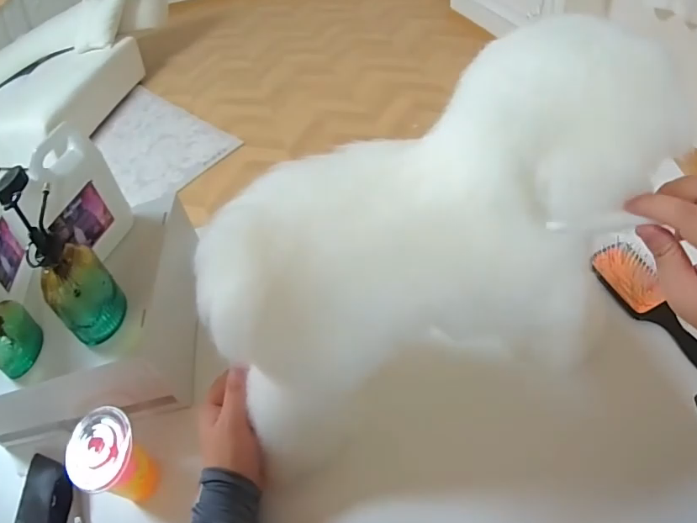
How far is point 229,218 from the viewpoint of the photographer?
1.248ft

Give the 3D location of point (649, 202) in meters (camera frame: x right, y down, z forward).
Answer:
(0.187, -0.043, 0.289)

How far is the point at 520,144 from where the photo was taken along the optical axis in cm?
31.9

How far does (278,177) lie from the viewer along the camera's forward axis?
1.273ft

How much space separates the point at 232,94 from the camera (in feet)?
9.45

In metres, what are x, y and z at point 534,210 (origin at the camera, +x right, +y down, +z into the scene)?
(0.127, -0.037, 0.343)

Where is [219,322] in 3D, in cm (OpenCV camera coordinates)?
(-10.0, 4.2, 38.5)

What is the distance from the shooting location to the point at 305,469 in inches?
18.69

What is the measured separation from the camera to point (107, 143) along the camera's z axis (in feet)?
10.16

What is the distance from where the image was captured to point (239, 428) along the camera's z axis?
46.9cm

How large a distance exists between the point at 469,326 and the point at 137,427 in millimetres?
439

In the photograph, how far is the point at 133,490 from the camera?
0.51 metres

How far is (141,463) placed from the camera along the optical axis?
516 millimetres
